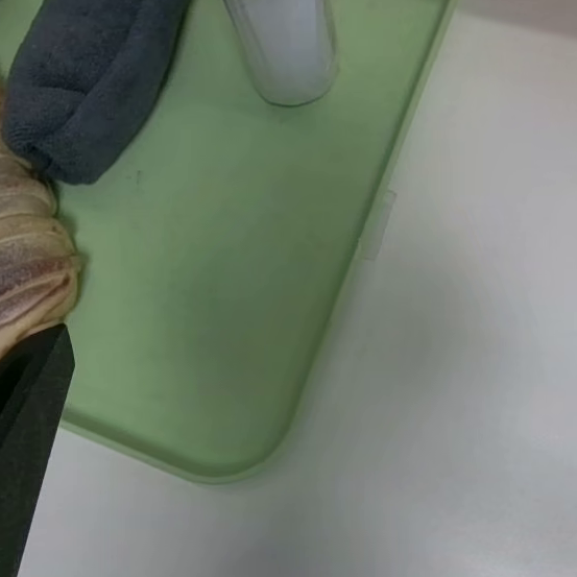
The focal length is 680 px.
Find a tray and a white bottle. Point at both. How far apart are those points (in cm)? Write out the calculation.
Tray: pixel (219, 220), depth: about 29.5 cm
White bottle: pixel (289, 58), depth: about 26.1 cm
Gap across the image: about 6.2 cm
Depth gap = 29.5 - 26.1 = 3.4 cm
Distance = sqrt(gap across the image^2 + depth gap^2) = sqrt(6.2^2 + 3.4^2) = 7.1 cm
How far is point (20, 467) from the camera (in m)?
0.096
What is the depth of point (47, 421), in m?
0.109
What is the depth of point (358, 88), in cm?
29.2
